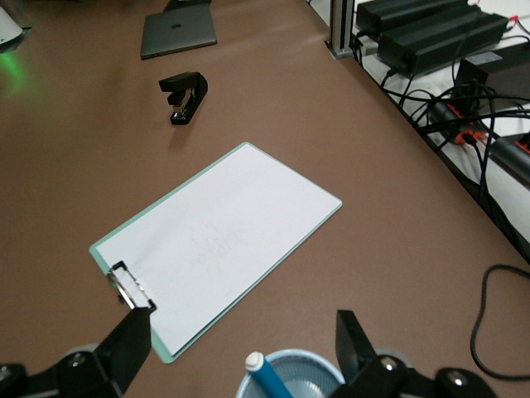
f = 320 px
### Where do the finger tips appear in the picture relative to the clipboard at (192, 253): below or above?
below

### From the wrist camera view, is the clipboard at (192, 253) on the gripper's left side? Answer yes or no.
yes

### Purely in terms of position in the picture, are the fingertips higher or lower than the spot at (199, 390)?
higher

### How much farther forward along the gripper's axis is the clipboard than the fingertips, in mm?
272 mm

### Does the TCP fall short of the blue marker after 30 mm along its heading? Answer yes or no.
yes

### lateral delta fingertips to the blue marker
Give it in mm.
right: 7 mm

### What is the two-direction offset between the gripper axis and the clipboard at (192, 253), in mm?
left: 88 mm, down: 44 mm

